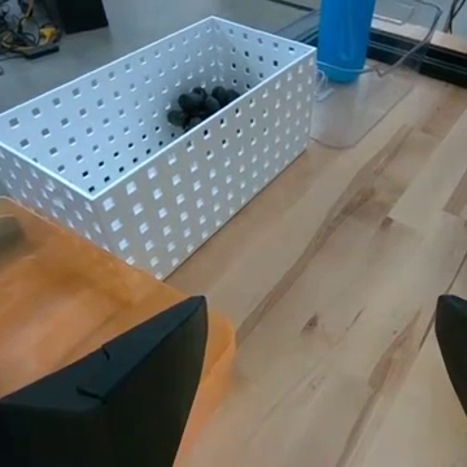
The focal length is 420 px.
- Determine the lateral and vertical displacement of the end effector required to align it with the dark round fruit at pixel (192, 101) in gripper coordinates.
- 4.5 in left; 1.5 in up
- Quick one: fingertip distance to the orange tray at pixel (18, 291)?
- 13.8 in
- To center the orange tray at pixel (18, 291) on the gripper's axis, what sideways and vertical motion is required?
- 9.5 in left; 4.4 in down
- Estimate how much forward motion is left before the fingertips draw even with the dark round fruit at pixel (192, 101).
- 15.4 in
